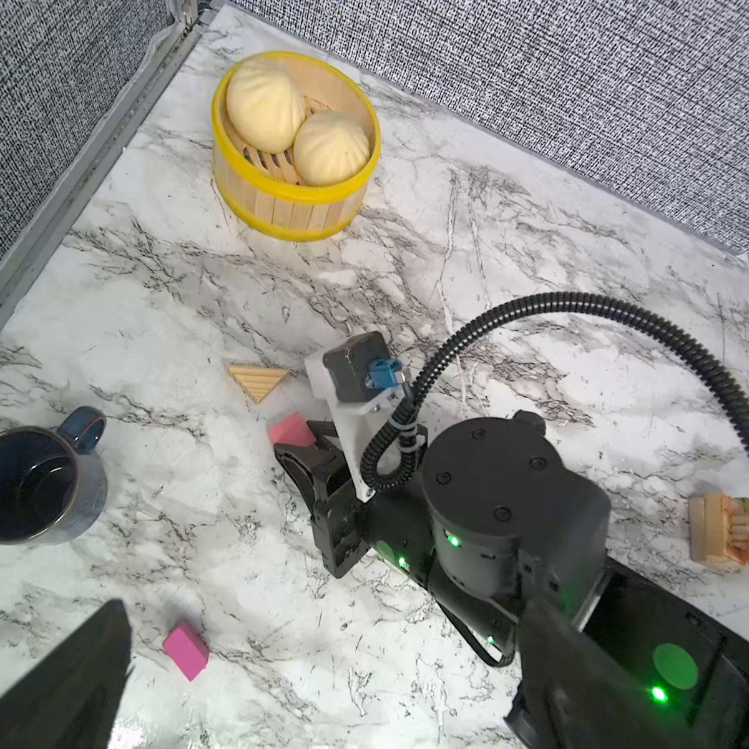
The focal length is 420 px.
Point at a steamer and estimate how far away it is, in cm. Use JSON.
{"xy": [294, 208], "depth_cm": 38.7}
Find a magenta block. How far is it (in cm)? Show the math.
Location: (185, 648)
Edge pixels: (172, 630), (203, 669)
Size in the image = √((203 - 172)² + (669 - 630)²) = 50 px
Real size ≈ 3.2 cm
Distance = focal length · real size / size in the image = 420 · 3.2 / 50 = 26.9 cm
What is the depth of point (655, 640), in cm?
17.8
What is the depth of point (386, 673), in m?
0.328
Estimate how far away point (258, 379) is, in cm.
36.3
